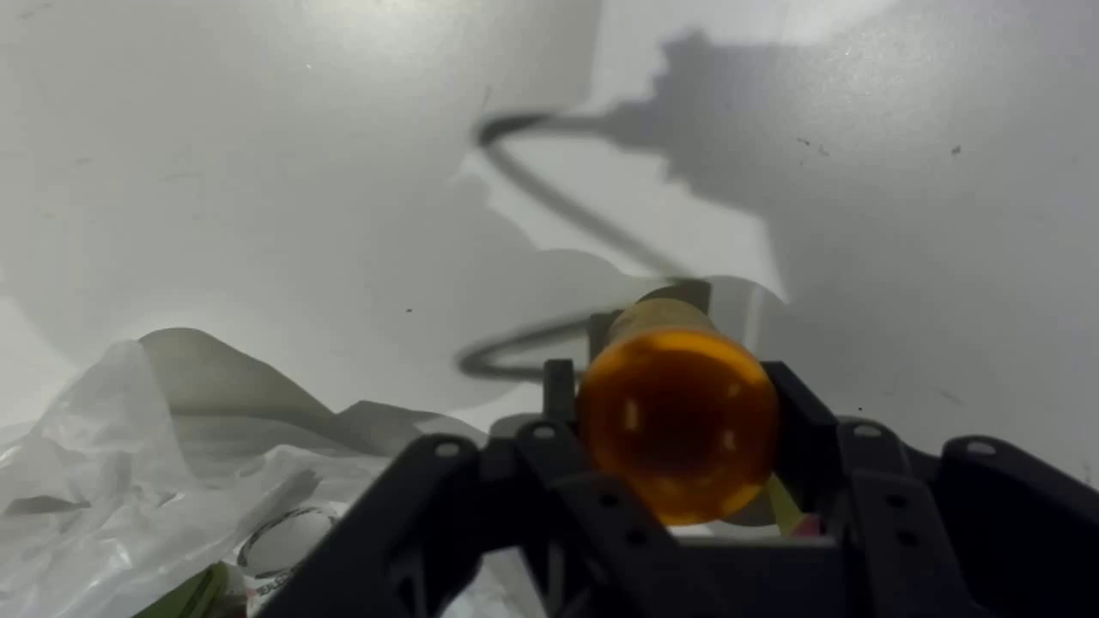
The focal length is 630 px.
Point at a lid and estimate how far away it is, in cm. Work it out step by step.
Position in the image: (677, 429)
Edge pixels: (605, 348), (761, 486)
Apparent size = √((761 − 605)² + (486 − 348)²) = 208 px
Real size ≈ 4.9 cm
Depth = focal length × real size ÷ apparent size = 630 × 4.9 ÷ 208 = 14.8 cm
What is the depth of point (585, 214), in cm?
21.0
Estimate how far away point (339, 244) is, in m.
0.219
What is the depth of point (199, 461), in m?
0.204
